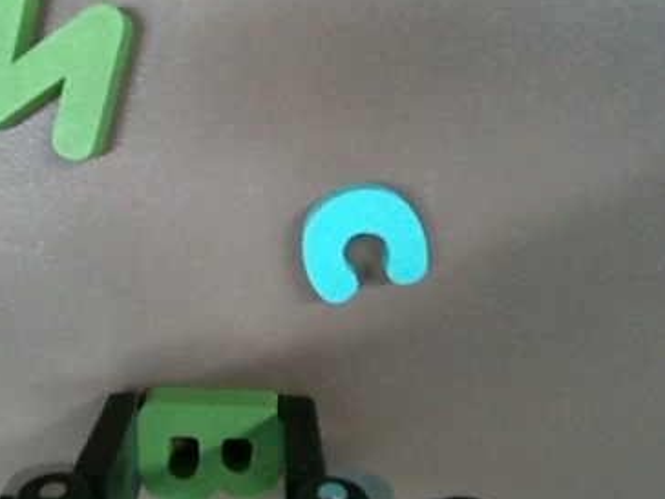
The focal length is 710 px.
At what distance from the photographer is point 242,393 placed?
15.5cm

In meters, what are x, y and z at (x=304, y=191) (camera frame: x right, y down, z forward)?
(-0.006, -0.012, 0.148)

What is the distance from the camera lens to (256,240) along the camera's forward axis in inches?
5.89

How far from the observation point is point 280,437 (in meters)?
0.151

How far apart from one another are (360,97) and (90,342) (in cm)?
7.9

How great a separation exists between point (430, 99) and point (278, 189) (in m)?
0.036

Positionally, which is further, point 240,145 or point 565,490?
point 565,490

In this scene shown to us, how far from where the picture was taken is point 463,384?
0.160 metres

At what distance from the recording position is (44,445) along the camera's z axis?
158 mm

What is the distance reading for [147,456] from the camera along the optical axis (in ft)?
0.491

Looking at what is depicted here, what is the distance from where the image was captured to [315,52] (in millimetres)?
141

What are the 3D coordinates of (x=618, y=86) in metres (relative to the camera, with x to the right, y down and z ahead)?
(0.057, -0.033, 0.147)

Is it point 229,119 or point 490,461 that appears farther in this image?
point 490,461

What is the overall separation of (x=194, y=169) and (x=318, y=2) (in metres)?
0.042

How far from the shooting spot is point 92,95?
0.439 ft

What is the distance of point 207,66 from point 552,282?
0.085m

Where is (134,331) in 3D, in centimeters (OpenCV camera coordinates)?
(-4.3, 1.8, 15.3)

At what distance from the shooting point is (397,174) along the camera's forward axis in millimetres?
148

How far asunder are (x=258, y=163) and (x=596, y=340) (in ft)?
0.267

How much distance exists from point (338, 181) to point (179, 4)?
0.049 metres
